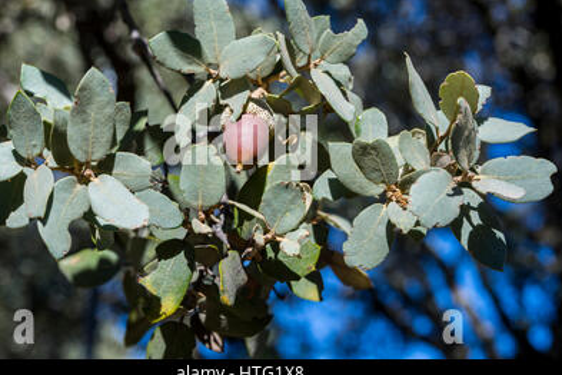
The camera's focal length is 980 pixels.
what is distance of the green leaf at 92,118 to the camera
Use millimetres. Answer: 314 mm
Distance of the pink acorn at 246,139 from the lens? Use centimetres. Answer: 32.9 cm
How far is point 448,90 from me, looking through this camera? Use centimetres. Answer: 32.3 cm
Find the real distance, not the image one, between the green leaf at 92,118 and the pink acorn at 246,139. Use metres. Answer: 0.052 m
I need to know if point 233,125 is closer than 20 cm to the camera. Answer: no
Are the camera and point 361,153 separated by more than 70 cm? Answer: no
